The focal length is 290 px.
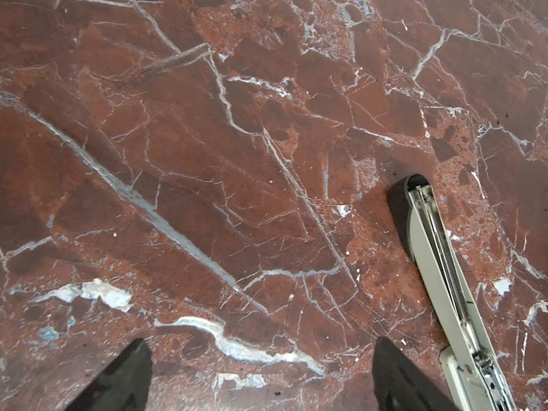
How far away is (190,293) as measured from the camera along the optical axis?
0.20 metres

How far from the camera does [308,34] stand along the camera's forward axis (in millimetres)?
262

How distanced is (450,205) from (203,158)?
23.2 centimetres

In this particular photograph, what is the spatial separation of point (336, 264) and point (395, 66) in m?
0.20

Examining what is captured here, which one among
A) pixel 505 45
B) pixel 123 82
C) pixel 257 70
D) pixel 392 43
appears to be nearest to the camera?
pixel 123 82

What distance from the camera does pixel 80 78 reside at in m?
0.20

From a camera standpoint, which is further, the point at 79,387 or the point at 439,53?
the point at 439,53

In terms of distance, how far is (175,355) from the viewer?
19.2 centimetres

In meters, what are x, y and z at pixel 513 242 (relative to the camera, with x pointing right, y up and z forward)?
(0.235, -0.033, 0.297)

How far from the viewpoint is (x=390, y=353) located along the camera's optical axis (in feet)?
0.29

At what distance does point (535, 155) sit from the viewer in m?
0.33

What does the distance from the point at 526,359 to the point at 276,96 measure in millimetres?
317

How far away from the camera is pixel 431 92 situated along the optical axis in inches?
11.64

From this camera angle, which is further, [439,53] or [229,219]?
[439,53]

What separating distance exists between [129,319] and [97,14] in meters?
0.21

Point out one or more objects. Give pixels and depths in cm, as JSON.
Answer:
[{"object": "marble table", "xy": [163, 114], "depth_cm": 21.2}, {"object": "opened stapler", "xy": [429, 247], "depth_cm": 23.5}]

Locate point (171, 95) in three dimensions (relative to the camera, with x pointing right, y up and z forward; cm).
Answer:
(-8.0, 8.0, 21.6)

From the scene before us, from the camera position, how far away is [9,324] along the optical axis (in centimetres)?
16.8
